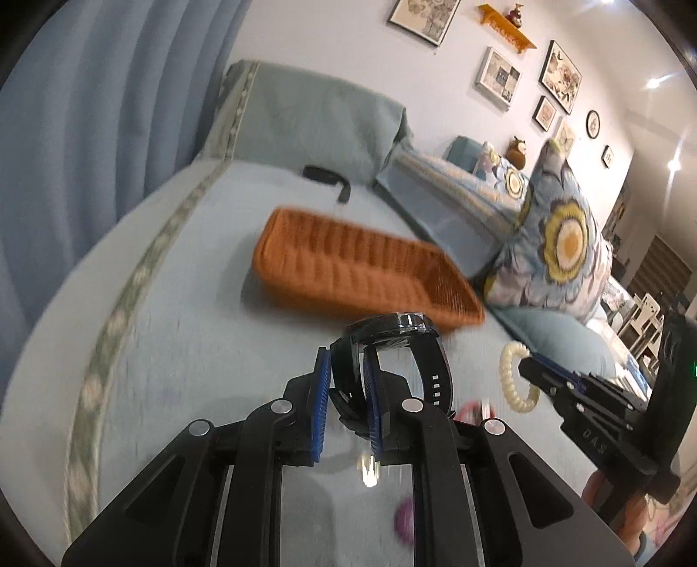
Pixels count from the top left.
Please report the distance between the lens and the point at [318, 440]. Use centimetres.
6.6

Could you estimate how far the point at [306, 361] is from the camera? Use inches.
9.9

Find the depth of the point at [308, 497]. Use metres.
0.148

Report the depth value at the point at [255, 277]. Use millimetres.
329

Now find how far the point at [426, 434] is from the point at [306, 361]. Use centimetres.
20.2

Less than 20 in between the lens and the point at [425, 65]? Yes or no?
No.

